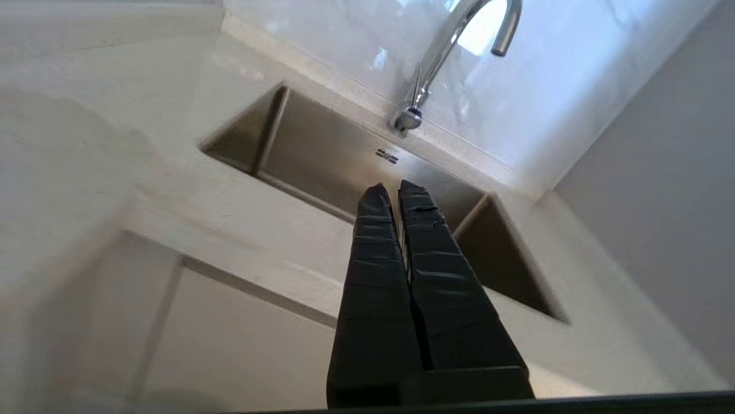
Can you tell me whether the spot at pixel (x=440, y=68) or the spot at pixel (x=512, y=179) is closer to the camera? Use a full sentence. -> Comparing the spot at pixel (x=440, y=68) and the spot at pixel (x=512, y=179), the smaller distance from the camera belongs to the spot at pixel (x=440, y=68).
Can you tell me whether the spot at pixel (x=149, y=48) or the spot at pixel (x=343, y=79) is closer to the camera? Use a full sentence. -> Comparing the spot at pixel (x=149, y=48) and the spot at pixel (x=343, y=79), the smaller distance from the camera belongs to the spot at pixel (x=149, y=48).
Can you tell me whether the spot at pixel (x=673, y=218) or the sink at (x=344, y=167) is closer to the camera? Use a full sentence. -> Comparing the spot at pixel (x=673, y=218) and the sink at (x=344, y=167), the smaller distance from the camera belongs to the spot at pixel (x=673, y=218).
